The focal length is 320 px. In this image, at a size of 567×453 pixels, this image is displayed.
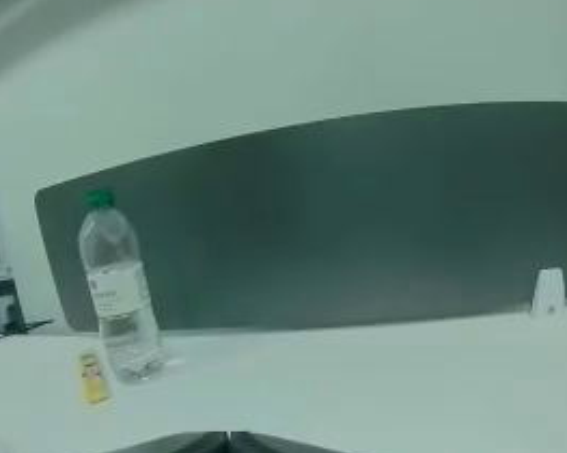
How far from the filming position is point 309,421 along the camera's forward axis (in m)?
0.234

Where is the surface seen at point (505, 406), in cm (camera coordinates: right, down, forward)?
(18.2, 13.5, 21.4)

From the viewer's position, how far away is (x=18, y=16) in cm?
70.0

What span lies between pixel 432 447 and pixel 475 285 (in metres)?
0.232

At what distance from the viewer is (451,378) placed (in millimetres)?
264

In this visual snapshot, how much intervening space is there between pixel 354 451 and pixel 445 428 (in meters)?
0.072

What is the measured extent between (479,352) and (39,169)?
3.279 feet

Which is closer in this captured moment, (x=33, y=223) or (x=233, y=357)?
(x=233, y=357)

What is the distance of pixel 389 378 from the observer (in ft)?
0.920

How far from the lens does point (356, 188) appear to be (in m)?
0.369

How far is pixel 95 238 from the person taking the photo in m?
0.297

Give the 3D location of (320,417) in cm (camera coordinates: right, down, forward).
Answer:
(3.3, 15.4, 23.8)

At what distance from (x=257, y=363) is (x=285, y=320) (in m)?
0.077

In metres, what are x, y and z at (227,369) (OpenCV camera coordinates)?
(-0.060, 0.157, 0.330)

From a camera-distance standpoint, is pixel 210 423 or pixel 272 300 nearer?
pixel 210 423

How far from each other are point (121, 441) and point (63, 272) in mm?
317

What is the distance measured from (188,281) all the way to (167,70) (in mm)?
503

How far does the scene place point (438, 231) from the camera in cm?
36.4

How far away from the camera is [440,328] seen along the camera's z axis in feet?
1.181

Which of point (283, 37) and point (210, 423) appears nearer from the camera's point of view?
point (210, 423)

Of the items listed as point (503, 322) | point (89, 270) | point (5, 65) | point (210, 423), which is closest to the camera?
point (210, 423)

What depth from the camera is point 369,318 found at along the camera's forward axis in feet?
1.275

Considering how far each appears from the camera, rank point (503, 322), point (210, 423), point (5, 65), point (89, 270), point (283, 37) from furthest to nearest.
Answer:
1. point (5, 65)
2. point (283, 37)
3. point (503, 322)
4. point (89, 270)
5. point (210, 423)
